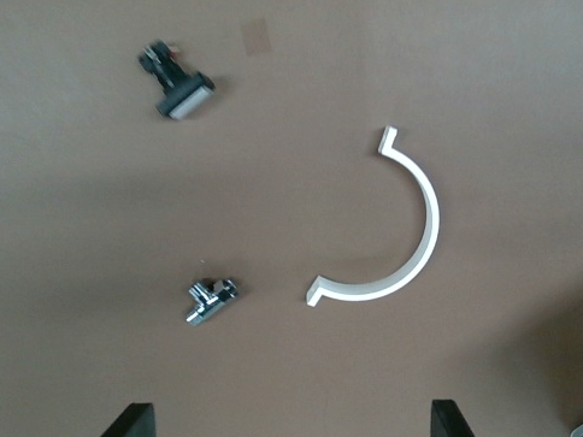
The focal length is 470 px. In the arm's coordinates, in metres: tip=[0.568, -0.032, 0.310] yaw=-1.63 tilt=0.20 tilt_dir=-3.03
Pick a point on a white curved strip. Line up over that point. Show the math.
White curved strip: at (323, 287)
Spot straight below the gripper: (303, 207)
Error right in the picture ≈ 0.018 m
Error up in the picture ≈ -0.078 m
Picture right, in the arm's axes = (cos(yaw), sin(yaw)) = (cos(-1.63), sin(-1.63)) = (-0.059, -0.998)
Picture up, in the arm's axes = (-sin(yaw), cos(yaw)) = (0.998, -0.059)
Move = error right × picture right + error up × picture up = 0.018 × (-0.059, -0.998) + (-0.078) × (0.998, -0.059) = (-0.079, -0.013) m
New position = tip + move = (0.568, -0.032) + (-0.079, -0.013) = (0.489, -0.045) m
Distance to move = √((-0.079)² + (-0.013)²) = 0.080 m
Lined up before the move (within 0.02 m)? 0.080 ≥ 0.02, so no
